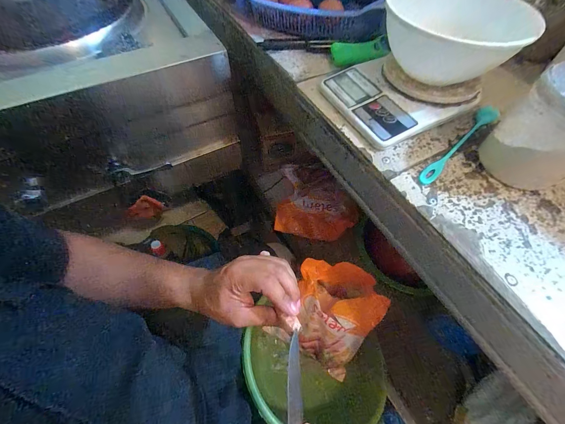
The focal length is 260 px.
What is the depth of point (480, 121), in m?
0.329
